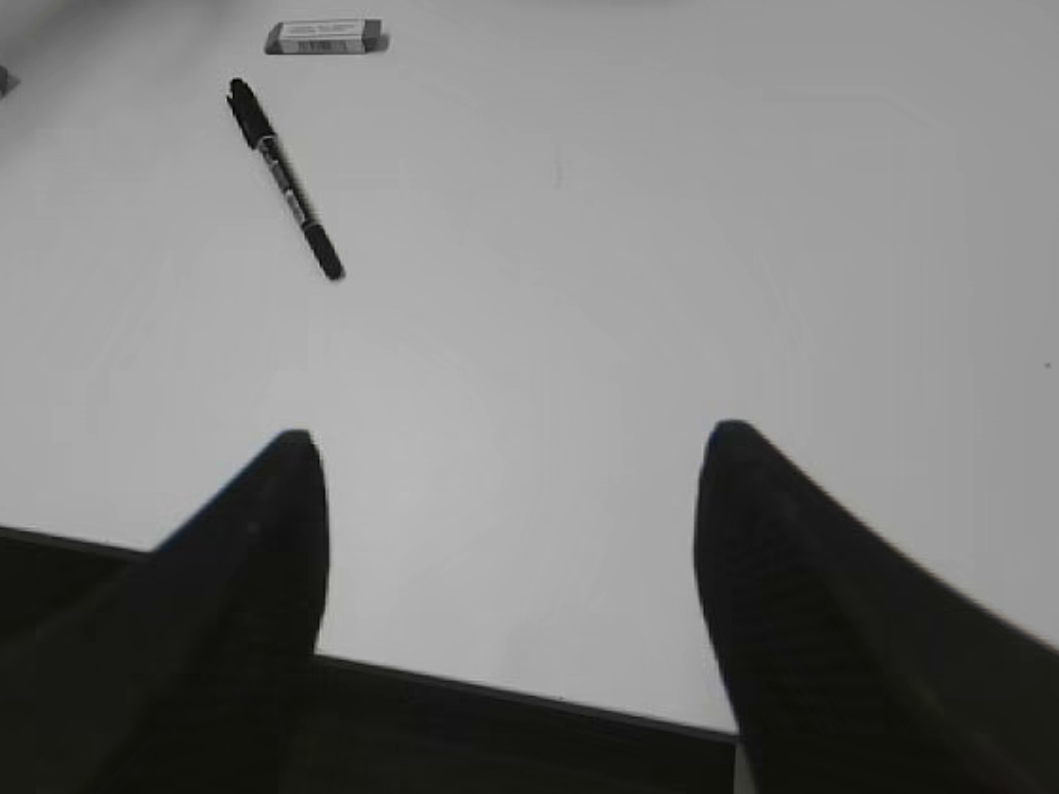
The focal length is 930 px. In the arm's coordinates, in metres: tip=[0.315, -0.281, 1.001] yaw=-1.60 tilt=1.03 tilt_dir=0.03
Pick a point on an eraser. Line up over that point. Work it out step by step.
Eraser: pixel (333, 36)
Spot straight below the gripper: (572, 766)
Offset right in the image: about -0.108 m
Offset up in the image: about 0.349 m
Image right, in the arm's axes = (cos(yaw), sin(yaw)) = (cos(-1.60), sin(-1.60)) = (-0.029, -1.000)
Image up, in the arm's axes = (-sin(yaw), cos(yaw)) = (1.000, -0.029)
Move = offset right * image right + offset up * image up = -0.108 * (-0.029, -1.000) + 0.349 * (1.000, -0.029) = (0.352, 0.098) m
Target = tip + move = (0.315, -0.281) + (0.352, 0.098) = (0.667, -0.183) m
Distance to move = sqrt(0.352^2 + 0.098^2) = 0.365 m
Lined up before moving (within 0.02 m)? 0.365 >= 0.02, so no
